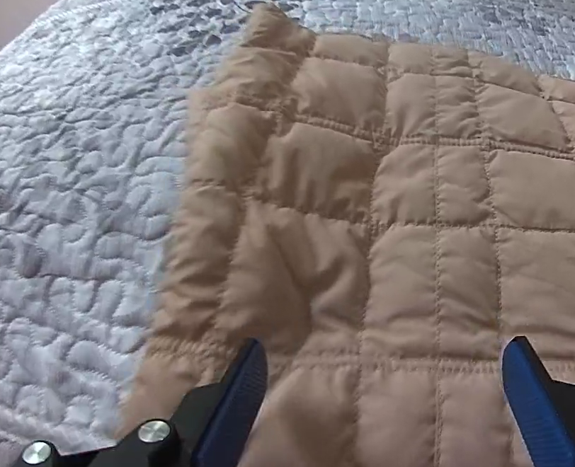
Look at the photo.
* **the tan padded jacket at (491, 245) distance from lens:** 0.156 metres
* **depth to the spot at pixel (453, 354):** 0.133 metres
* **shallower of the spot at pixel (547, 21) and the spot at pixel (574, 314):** the spot at pixel (574, 314)
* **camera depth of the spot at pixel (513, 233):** 0.158 metres
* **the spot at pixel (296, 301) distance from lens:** 0.148 metres
